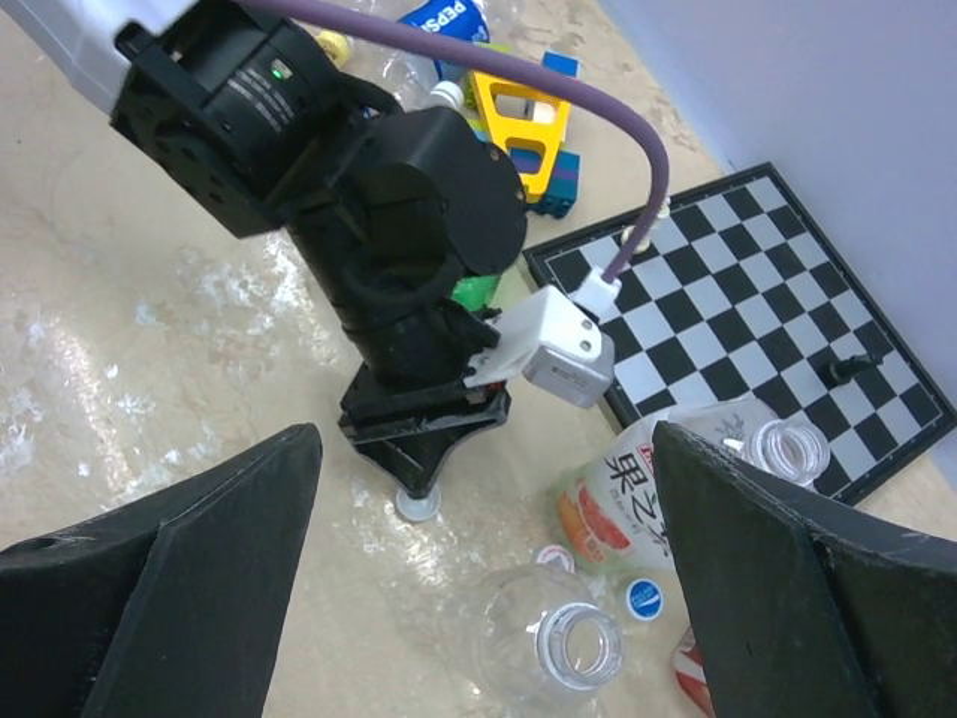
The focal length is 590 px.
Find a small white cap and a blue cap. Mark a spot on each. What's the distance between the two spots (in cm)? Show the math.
Small white cap: pixel (413, 509), depth ≈ 42.1 cm
Blue cap: pixel (643, 599), depth ≈ 42.1 cm
Gap across the image ≈ 17.8 cm
Depth gap = 42.1 − 42.1 = 0.0 cm
Straight-line distance = √(gap across the image² + depth gap²) = √(17.8² + 0.0²) = 17.8 cm
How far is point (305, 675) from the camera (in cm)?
37.1
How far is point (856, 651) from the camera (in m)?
0.066
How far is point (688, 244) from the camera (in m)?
0.542
